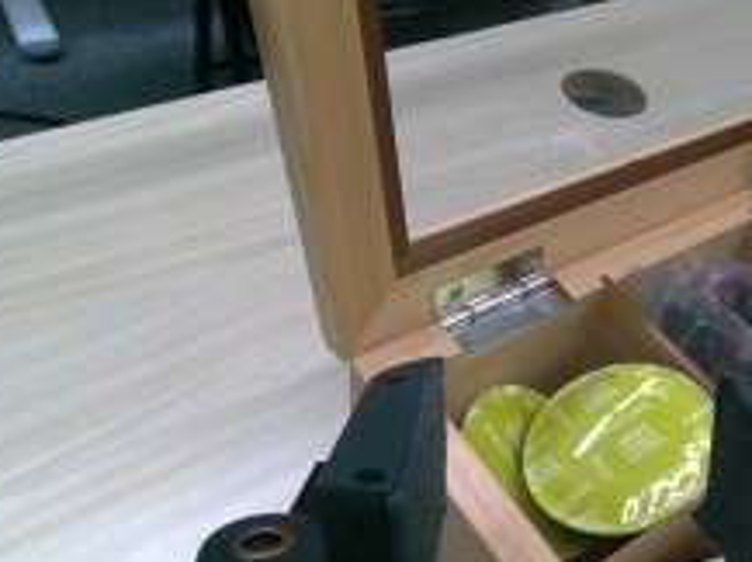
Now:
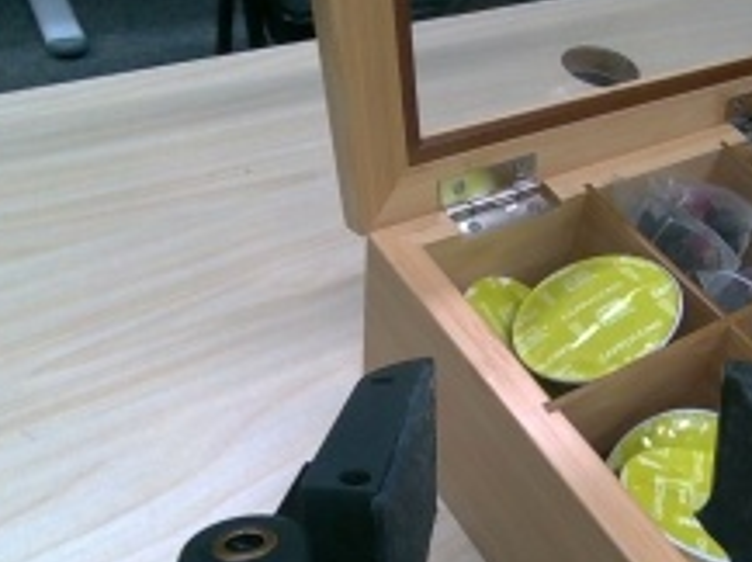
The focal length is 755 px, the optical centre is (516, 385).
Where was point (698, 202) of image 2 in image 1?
[727, 281]
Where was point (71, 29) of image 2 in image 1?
[44, 31]
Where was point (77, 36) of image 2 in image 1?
[52, 39]
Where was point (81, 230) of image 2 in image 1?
[31, 321]
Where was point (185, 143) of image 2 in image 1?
[148, 207]
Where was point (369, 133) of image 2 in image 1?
[347, 250]
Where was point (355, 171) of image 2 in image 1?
[332, 293]
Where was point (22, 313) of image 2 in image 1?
out of view
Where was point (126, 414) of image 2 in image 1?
[83, 552]
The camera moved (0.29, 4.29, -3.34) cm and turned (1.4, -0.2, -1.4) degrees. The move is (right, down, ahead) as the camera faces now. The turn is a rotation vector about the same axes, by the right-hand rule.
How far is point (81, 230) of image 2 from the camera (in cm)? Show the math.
Same point in image 1: (31, 321)
Lens distortion: small
Without the rotation = (31, 321) rotated by (-1.4, 0.2, 1.4) degrees = (37, 328)
Disparity in y = 328 − 230 = 98 px
Pixels from centre = 328 − 385 = -57 px
Depth = (focal length × move down − pixels from centre × move ahead) / disparity = (755 × 4.29 − (-57) × (-3.34)) / 98 = (3238.95 − 190.38) / 98 = 3048.57 / 98 = 31.1 cm
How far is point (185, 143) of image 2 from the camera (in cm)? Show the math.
Same point in image 1: (148, 207)
Lens distortion: small
Without the rotation = (148, 207) rotated by (-1.4, 0.2, 1.4) degrees = (157, 218)
Disparity in y = 218 − 143 = 75 px
Pixels from centre = 218 − 385 = -167 px
Depth = (focal length × move down − pixels from centre × move ahead) / disparity = (755 × 4.29 − (-167) × (-3.34)) / 75 = (3238.95 − 557.78) / 75 = 2681.17 / 75 = 35.7 cm
